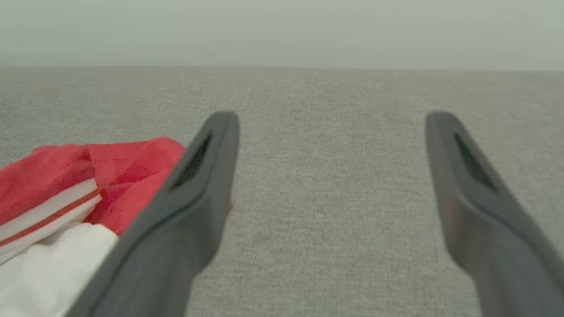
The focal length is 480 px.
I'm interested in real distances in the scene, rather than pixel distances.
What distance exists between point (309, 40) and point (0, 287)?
1.513 ft

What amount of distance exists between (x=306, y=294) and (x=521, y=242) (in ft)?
0.667

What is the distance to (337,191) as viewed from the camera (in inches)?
12.66

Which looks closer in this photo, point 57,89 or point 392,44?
point 57,89

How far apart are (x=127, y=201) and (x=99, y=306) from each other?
0.805ft

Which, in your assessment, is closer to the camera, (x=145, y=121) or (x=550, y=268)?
(x=550, y=268)

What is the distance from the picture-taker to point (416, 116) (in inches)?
15.20

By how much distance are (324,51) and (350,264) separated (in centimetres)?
41.3

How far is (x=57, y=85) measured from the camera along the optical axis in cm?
48.6

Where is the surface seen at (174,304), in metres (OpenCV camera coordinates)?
(-0.016, 0.022, 0.077)

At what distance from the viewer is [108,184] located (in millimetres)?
322

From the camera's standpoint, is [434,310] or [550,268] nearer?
[550,268]

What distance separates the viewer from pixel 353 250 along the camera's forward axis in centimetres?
28.4

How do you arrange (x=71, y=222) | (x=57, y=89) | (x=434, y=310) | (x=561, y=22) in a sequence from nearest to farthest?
(x=434, y=310) < (x=71, y=222) < (x=57, y=89) < (x=561, y=22)

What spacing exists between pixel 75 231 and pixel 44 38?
1.686ft

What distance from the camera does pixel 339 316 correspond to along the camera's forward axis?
0.834 ft

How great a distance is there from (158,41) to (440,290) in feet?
1.761

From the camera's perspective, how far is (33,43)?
0.709 meters

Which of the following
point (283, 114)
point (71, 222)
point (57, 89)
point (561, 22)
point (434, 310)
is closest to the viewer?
point (434, 310)

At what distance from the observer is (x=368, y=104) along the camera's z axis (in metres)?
0.406

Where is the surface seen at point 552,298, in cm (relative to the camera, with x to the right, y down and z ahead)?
(3.7, 1.9, 6.5)

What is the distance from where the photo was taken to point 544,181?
12.35 inches

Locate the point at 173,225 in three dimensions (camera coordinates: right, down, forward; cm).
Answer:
(-1.8, 1.1, 8.2)
